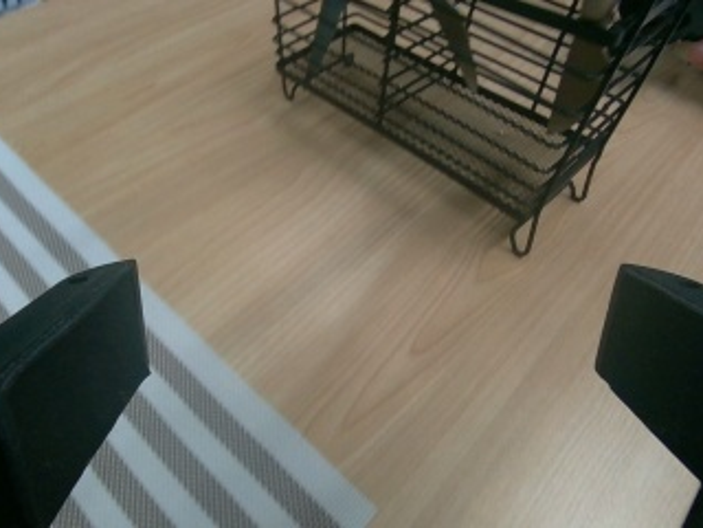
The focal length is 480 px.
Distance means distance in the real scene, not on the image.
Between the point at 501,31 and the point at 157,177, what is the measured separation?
0.315m

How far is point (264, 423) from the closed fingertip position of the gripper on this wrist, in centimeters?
12.5

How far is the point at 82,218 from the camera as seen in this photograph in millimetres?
279

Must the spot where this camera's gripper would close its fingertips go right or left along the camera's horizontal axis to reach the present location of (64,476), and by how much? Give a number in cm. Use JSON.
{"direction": "left", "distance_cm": 4.3}

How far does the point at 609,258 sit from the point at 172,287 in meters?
0.244

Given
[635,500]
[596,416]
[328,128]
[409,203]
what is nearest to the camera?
[635,500]

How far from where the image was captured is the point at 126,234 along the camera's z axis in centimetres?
27.3

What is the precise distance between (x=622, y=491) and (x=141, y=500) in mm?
200

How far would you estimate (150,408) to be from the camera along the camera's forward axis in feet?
0.702

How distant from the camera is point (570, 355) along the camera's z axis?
0.239m

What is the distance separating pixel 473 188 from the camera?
10.40 inches

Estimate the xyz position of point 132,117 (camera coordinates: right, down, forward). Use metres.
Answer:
(-0.158, -0.106, 0.336)

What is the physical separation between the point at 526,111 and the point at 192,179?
23.2 cm

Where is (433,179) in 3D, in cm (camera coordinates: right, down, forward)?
(5.2, -5.4, 30.8)

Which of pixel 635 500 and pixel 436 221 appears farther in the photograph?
pixel 436 221

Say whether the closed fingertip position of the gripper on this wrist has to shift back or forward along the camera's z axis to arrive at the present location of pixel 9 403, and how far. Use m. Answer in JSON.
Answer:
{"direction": "back", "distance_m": 0.060}

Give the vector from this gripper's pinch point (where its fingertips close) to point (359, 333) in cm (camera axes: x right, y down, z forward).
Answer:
(0.0, 2.7, 12.8)

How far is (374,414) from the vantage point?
218mm

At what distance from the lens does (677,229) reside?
11.46 inches

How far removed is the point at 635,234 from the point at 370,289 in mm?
163

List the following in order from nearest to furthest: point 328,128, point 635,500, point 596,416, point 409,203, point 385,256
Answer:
point 635,500 → point 596,416 → point 385,256 → point 409,203 → point 328,128

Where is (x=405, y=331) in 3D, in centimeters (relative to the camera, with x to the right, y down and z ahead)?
(2.7, 3.4, 24.3)

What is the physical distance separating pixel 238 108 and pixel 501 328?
0.779 feet

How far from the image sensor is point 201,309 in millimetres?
246

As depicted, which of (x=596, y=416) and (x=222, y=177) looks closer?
(x=596, y=416)

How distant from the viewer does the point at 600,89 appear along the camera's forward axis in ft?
0.670

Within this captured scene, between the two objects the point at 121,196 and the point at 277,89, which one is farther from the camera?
the point at 277,89
